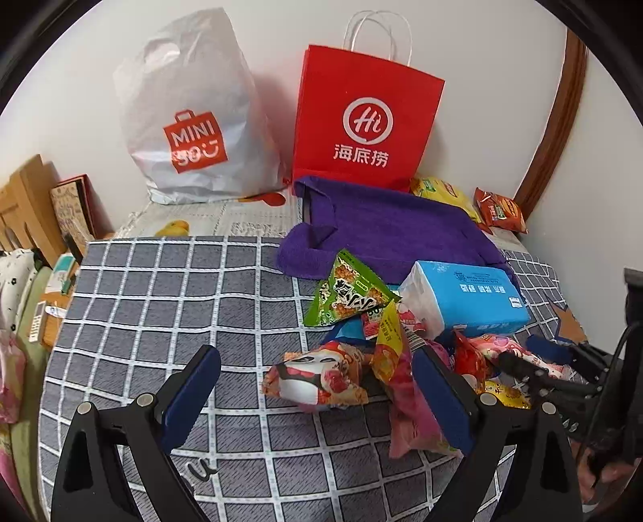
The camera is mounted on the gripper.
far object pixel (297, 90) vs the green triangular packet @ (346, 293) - pixel (297, 90)
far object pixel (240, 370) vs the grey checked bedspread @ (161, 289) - the grey checked bedspread @ (161, 289)
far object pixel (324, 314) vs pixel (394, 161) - pixel (394, 161)
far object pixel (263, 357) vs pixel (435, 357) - pixel (263, 357)
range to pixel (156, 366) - 17.9cm
